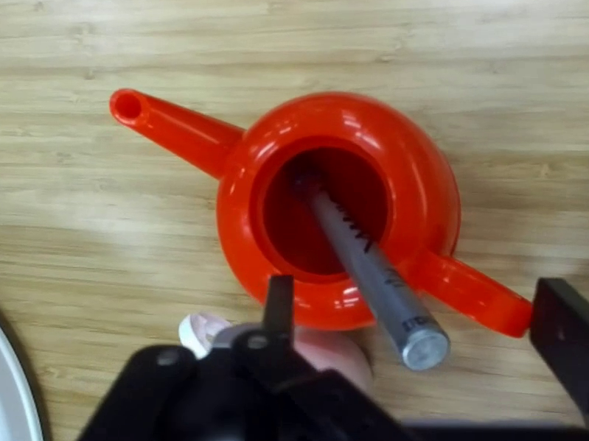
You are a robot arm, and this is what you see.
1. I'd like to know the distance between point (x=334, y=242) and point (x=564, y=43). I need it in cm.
Approximately 16.2 centimetres
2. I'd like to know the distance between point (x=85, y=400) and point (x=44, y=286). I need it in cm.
Approximately 7.5 centimetres
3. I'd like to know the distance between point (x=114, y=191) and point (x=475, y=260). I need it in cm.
Approximately 20.9 centimetres
